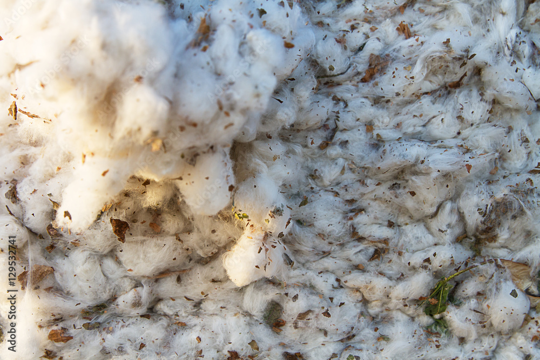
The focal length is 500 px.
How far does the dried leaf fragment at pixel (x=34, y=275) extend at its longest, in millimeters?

29 mm

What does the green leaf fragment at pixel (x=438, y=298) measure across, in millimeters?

17 mm

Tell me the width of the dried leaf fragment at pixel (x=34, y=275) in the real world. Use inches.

0.6 in

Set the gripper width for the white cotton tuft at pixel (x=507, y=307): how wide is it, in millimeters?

37 mm

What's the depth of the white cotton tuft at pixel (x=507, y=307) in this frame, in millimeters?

422 mm

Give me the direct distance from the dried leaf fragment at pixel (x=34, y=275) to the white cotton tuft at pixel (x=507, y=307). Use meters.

0.392 m

